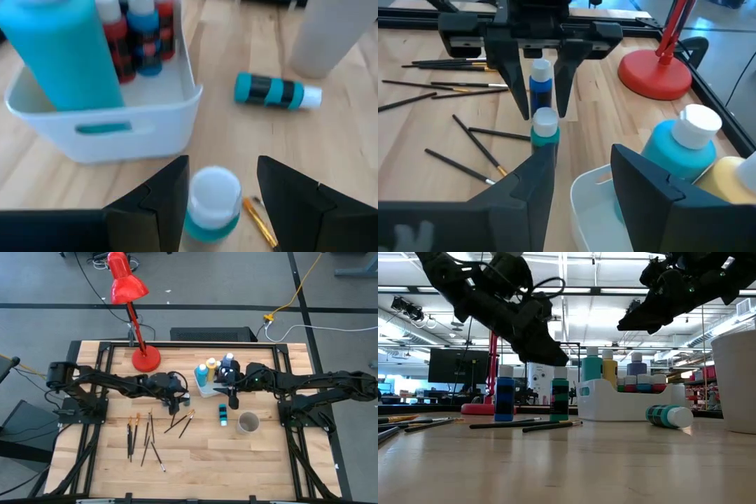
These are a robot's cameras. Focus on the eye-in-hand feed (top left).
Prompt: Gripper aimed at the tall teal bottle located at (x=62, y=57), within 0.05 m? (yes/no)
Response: No

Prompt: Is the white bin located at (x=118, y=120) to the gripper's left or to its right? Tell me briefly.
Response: The white bin located at (x=118, y=120)? left.

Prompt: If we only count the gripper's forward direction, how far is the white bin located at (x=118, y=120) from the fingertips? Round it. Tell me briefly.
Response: Approx. 0.06 m.

